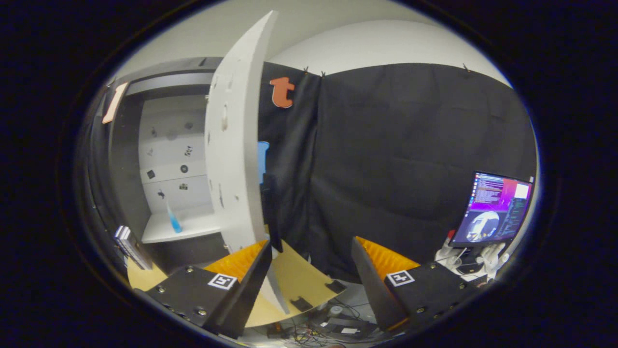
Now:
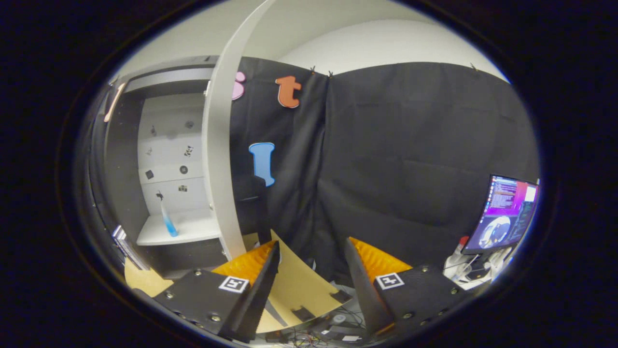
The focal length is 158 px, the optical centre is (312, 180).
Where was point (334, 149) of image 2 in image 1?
[327, 147]
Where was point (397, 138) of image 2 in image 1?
[386, 137]
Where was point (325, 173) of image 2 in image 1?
[318, 170]
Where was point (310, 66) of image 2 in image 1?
[303, 67]
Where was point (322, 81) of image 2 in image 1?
[314, 82]
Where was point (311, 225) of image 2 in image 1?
[305, 221]
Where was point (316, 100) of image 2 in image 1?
[308, 100]
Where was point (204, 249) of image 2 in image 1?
[205, 244]
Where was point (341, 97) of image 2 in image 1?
[333, 97]
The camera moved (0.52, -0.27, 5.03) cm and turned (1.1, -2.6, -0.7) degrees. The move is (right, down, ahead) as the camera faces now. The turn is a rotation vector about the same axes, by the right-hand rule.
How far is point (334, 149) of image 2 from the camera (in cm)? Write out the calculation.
Same point in image 1: (327, 147)
Lens distortion: small
Without the rotation = (327, 147) rotated by (-1.1, 2.6, 0.7) degrees = (335, 150)
Disparity in x = 335 - 334 = 1 px, too small to triangulate
Depth: about 111.2 cm
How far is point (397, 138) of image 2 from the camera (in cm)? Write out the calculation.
Same point in image 1: (386, 137)
Lens distortion: too large to triangulate
Depth: about 75.0 cm
